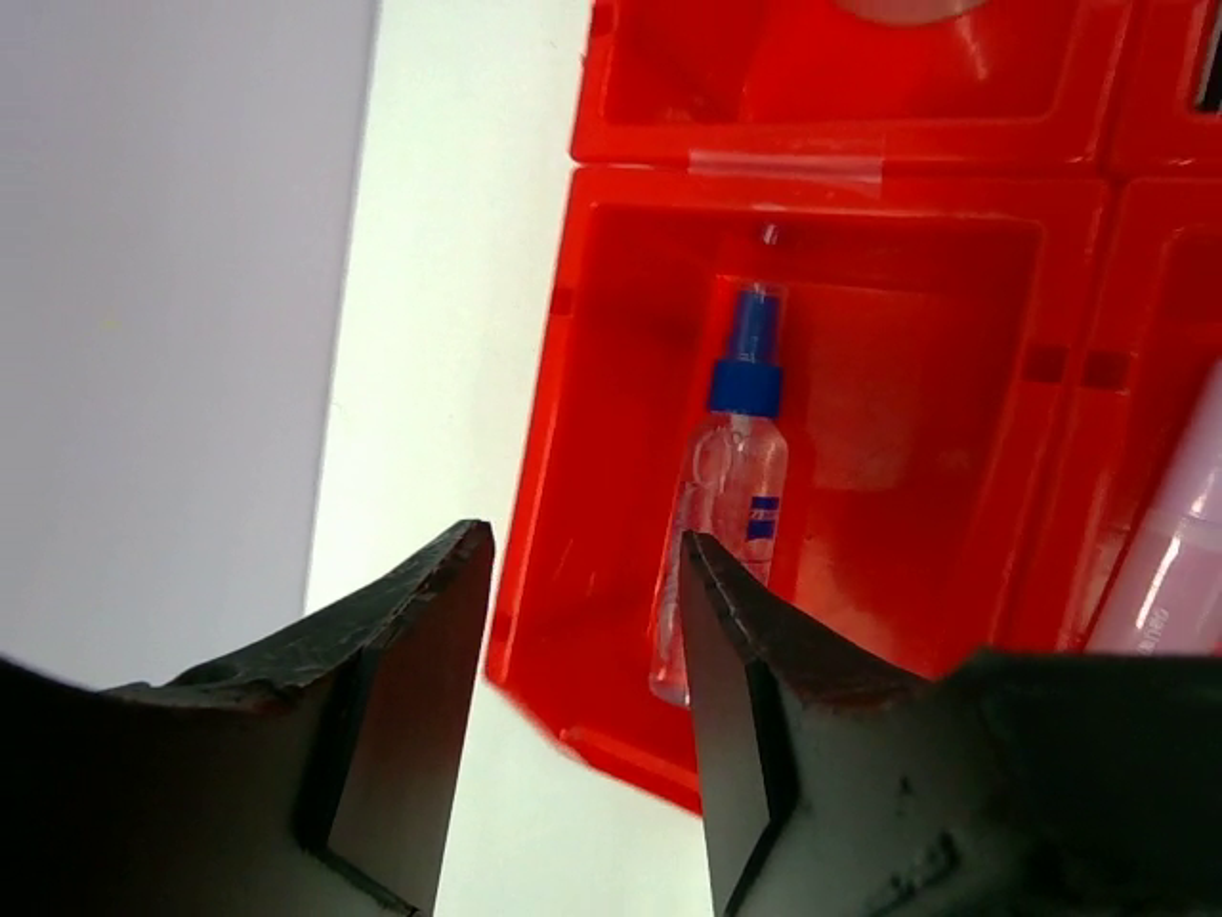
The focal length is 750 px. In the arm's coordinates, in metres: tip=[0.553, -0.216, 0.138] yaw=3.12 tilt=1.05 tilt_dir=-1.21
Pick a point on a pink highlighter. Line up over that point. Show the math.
Pink highlighter: at (1159, 610)
Spot straight below the gripper: (748, 535)
Error right in the image ≈ 0.100 m
Error up in the image ≈ -0.016 m
Image right, in the arm's axes = (cos(yaw), sin(yaw)) = (cos(3.12), sin(3.12)) = (-1.000, 0.022)
Image up, in the arm's axes = (-sin(yaw), cos(yaw)) = (-0.022, -1.000)
Move = error right * image right + error up * image up = 0.100 * (-1.000, 0.022) + (-0.016) * (-0.022, -1.000) = (-0.100, 0.018) m
Target = tip + move = (0.553, -0.216) + (-0.100, 0.018) = (0.453, -0.198) m
Length of the move = sqrt((-0.100)^2 + 0.018^2) = 0.102 m
Lined up already (within 0.02 m)? 0.102 >= 0.02, so no
